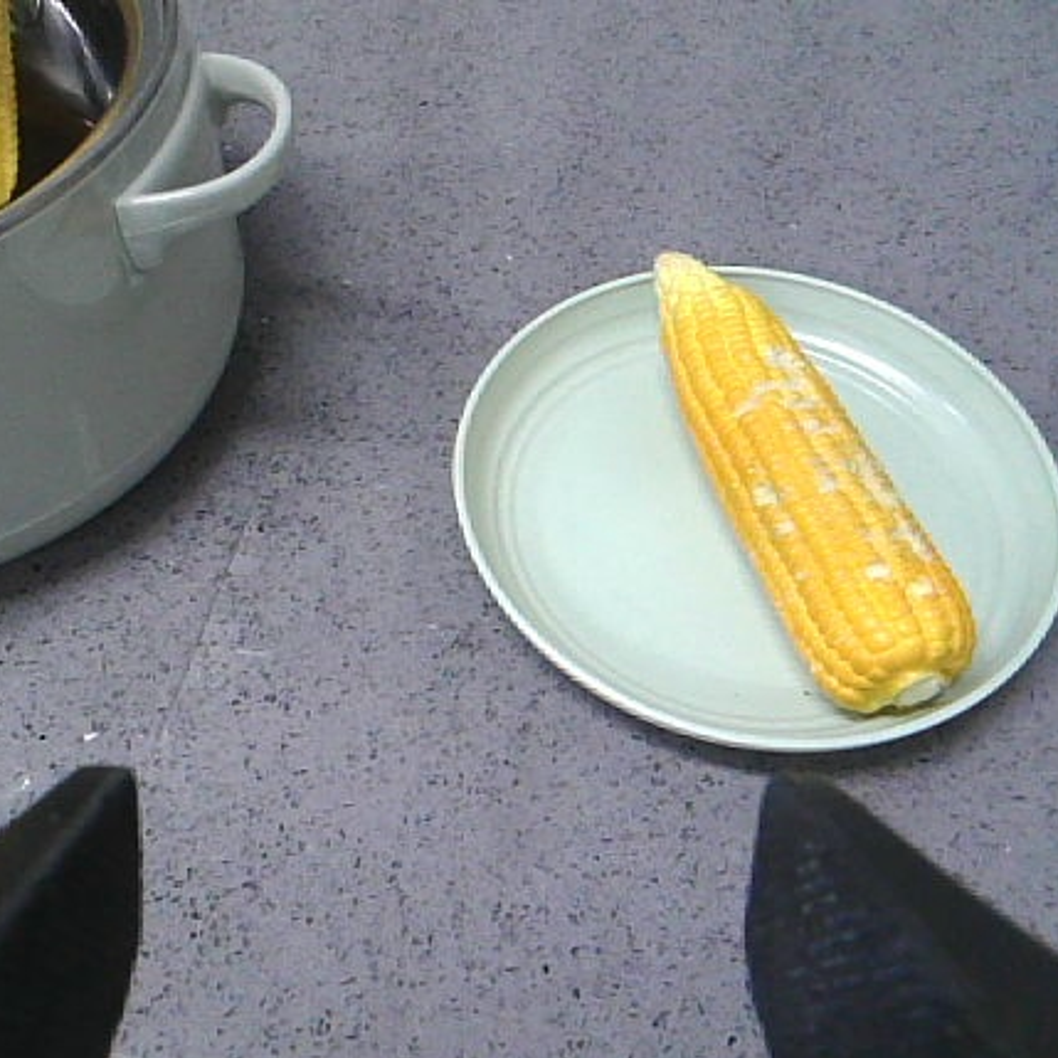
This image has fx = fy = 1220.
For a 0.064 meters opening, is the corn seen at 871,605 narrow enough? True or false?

true

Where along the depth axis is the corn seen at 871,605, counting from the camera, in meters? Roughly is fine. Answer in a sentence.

That's 0.34 meters.

